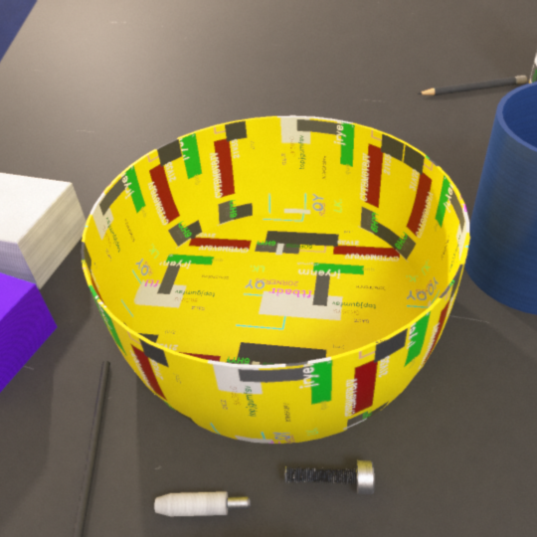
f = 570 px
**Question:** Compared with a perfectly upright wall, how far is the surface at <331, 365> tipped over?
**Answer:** roughly 0°

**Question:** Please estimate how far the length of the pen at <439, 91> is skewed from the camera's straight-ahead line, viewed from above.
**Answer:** roughly 86°

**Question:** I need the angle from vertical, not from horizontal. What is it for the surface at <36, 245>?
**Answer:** roughly 0°

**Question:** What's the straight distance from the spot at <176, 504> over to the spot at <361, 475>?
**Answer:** roughly 8.8 centimeters

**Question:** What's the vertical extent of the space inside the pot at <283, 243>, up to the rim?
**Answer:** roughly 7.4 centimeters

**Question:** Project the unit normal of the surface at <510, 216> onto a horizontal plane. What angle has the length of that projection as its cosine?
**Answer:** roughly 0°

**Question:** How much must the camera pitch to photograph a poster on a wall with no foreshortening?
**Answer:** roughly 44°

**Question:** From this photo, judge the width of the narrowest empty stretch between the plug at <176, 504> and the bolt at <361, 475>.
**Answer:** roughly 1.9 centimeters

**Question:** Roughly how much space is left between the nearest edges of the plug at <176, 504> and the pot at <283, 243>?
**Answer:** roughly 2.8 centimeters

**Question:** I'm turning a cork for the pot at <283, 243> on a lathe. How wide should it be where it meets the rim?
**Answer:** roughly 20.0 centimeters

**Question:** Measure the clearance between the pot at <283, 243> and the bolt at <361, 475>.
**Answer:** roughly 1.3 centimeters

